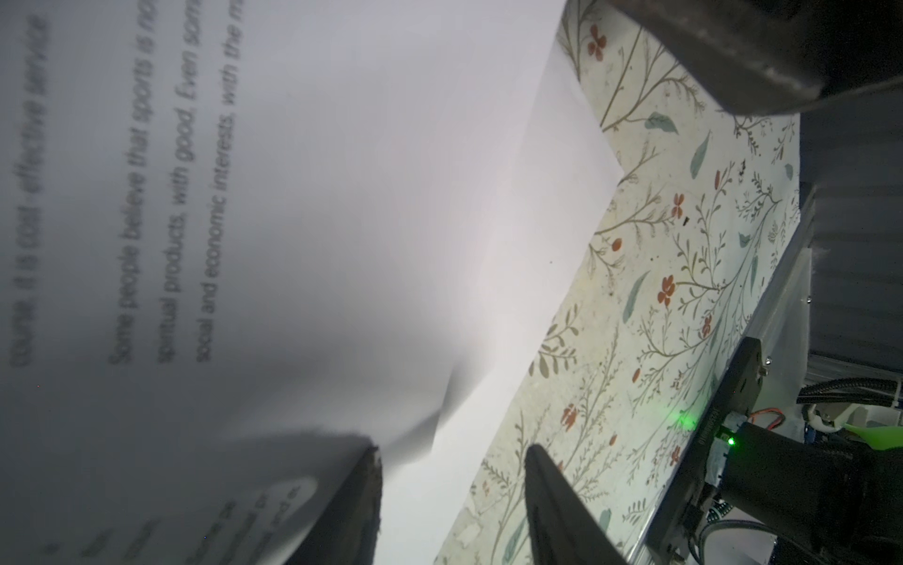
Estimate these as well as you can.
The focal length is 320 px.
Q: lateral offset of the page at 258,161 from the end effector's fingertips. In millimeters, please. 42mm left.
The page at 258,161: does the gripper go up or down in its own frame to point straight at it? Up.
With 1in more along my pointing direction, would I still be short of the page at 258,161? No.
